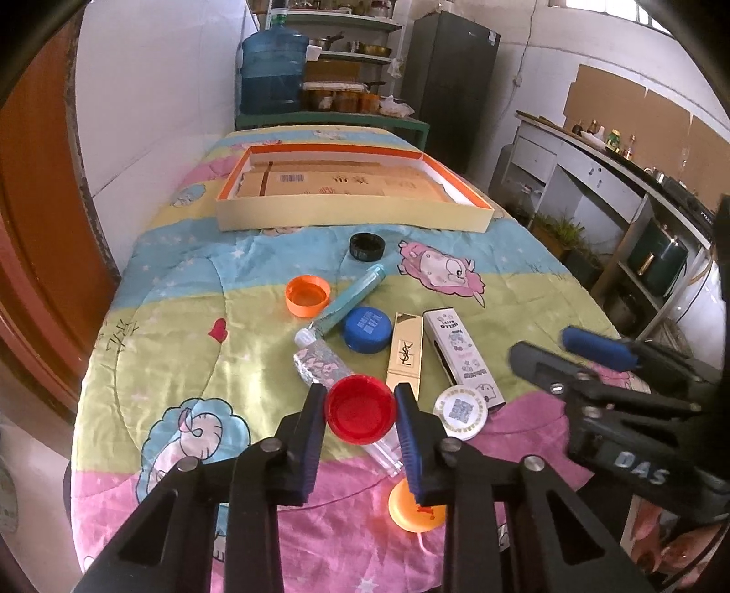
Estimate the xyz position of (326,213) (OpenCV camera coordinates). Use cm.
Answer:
(-3.3, -10.0, 25.1)

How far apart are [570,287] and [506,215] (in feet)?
0.539

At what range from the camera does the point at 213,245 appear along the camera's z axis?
0.723ft

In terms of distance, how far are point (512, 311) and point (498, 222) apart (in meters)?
0.194

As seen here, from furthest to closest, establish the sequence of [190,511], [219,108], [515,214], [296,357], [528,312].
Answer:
[515,214] → [219,108] → [528,312] → [296,357] → [190,511]

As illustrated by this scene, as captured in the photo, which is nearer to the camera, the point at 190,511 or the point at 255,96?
the point at 190,511

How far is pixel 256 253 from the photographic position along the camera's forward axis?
215 mm

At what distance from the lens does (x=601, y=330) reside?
22.3 cm

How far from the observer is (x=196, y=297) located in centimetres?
17.9

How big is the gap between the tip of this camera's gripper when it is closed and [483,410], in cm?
6.6

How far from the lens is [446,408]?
0.136 metres

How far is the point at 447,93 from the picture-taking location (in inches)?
60.97

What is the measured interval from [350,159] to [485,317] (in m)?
0.356

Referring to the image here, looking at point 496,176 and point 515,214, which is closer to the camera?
point 515,214

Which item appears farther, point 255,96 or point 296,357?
point 255,96

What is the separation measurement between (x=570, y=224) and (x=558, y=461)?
155.6 cm

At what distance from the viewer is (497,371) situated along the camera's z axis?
0.171m

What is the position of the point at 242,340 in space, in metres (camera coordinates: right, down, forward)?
(-0.073, 0.013, 0.162)

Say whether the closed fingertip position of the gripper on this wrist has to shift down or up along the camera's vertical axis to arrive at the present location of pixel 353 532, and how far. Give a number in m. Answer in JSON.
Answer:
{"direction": "down", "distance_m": 0.062}

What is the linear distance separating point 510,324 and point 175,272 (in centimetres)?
27.8

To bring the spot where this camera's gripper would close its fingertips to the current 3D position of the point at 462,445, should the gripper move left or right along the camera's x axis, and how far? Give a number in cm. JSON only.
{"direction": "right", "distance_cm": 3.0}

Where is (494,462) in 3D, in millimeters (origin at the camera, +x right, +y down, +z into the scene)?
(38, 41, 65)

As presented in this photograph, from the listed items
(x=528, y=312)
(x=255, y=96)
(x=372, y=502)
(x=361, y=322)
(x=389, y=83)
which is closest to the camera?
(x=372, y=502)

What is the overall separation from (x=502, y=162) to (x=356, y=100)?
3.685ft

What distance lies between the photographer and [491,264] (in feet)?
0.854

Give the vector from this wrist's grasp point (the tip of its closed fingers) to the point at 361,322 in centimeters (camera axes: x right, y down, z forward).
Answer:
(0.0, -3.2, 4.0)

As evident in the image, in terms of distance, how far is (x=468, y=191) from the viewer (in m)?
0.325
